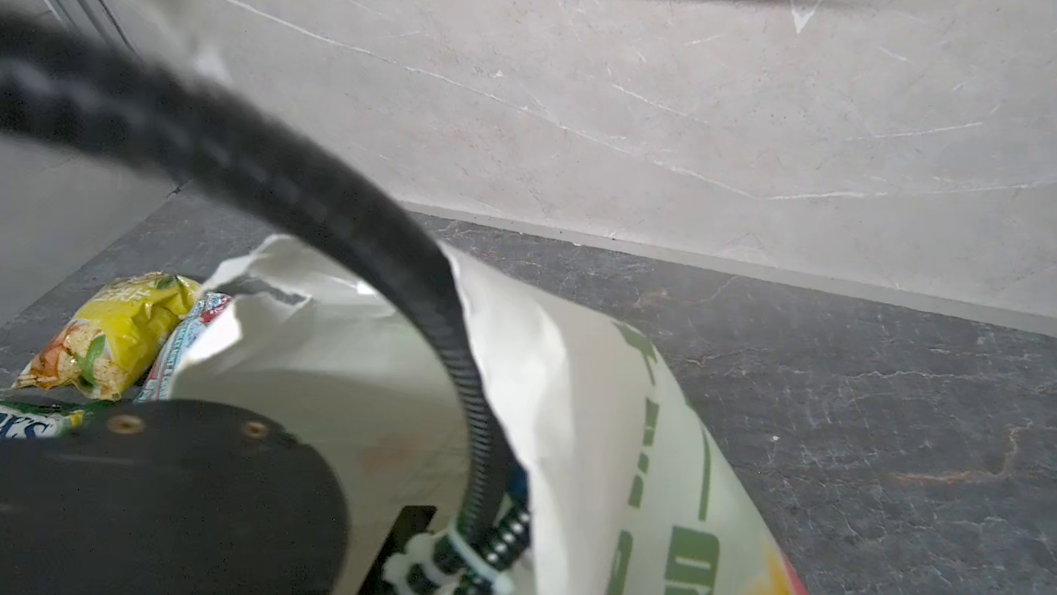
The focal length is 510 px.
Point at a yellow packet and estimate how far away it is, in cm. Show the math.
Location: (104, 350)
Edges: (79, 308), (145, 370)
Size in pixels = sqrt((145 - 79)^2 + (370 - 308)^2) = 91 px
Real size: about 7.8 cm
Depth = focal length * real size / size in pixels = 510 * 7.8 / 91 = 43.7 cm
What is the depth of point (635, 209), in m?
0.507
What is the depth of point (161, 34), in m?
0.561
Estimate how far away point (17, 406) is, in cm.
39.9
